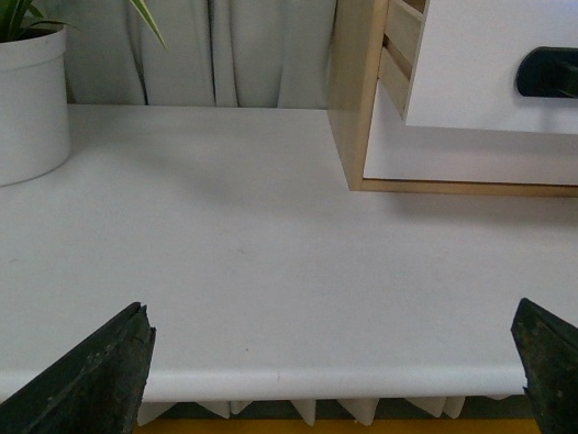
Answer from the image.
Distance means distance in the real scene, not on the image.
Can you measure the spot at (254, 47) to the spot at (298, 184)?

~25.1 centimeters.

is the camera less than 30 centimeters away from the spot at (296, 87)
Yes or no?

No.

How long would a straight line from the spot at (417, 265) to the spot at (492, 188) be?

~15.8 centimeters.

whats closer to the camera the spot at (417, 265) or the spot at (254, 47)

The spot at (417, 265).

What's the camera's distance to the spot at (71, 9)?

~56.7 centimeters.

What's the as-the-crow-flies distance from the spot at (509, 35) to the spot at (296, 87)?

~41.2 centimeters.

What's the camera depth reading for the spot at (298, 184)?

~46.2 centimeters.

